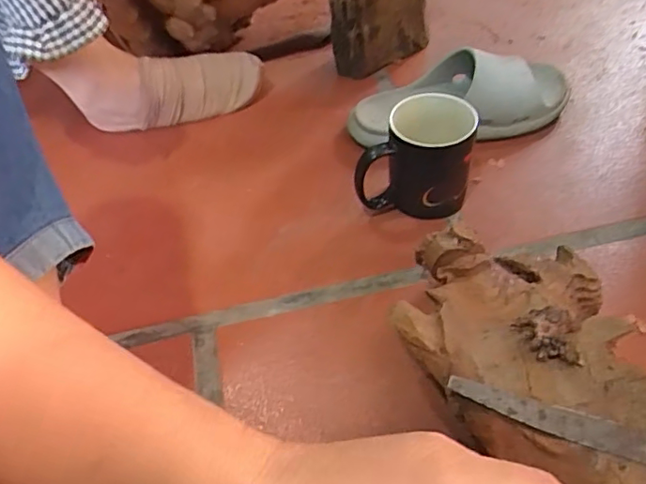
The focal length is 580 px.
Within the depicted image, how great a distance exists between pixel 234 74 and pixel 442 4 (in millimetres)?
323

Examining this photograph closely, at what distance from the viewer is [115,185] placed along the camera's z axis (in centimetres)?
65.0

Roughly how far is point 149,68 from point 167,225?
0.19 meters

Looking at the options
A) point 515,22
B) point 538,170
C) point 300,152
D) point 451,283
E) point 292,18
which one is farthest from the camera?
point 292,18

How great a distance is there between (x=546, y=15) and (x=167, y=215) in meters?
0.57

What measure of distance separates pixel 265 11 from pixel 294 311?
0.54 m

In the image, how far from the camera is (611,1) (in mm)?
801

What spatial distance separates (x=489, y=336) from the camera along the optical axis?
1.286ft

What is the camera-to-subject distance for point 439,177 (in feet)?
1.75

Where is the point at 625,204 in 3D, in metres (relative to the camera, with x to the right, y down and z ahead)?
(0.294, -0.037, 0.566)

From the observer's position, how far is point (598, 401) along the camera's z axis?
0.35 meters

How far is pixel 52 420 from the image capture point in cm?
17.5

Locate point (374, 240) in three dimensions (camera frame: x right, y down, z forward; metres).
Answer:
(0.050, -0.001, 0.573)

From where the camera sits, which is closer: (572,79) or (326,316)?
(326,316)

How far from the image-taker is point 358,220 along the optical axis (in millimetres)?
589

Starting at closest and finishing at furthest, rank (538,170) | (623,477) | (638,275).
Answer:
(623,477) → (638,275) → (538,170)

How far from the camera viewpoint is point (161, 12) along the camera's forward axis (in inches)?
25.71

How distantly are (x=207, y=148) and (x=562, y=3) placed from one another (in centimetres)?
54.1

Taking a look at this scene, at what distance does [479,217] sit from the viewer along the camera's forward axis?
57.2cm

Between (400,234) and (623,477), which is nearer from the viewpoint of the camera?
(623,477)

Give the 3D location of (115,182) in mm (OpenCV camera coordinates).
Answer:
(-233, -67, 654)

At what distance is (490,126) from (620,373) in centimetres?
33.2
